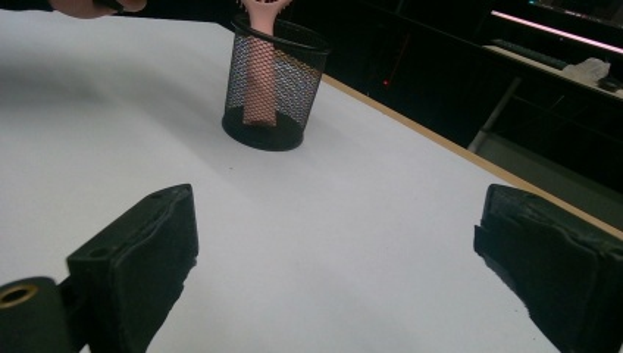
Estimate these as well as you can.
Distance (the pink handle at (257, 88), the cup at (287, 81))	0.026 m
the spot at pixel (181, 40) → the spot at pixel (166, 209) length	0.501 m
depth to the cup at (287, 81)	0.263 m
